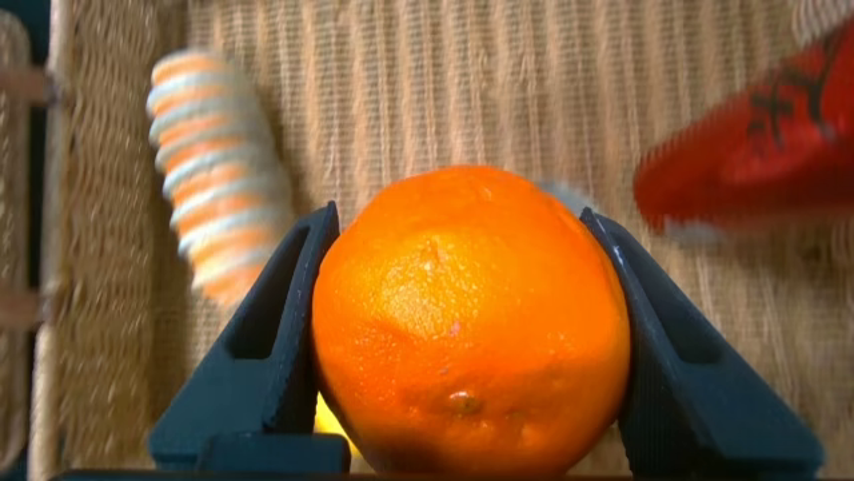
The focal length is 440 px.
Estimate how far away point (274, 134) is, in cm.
26.6
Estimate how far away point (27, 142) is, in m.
0.28
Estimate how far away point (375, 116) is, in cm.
26.1
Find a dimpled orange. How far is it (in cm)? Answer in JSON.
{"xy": [470, 325], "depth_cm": 7.4}
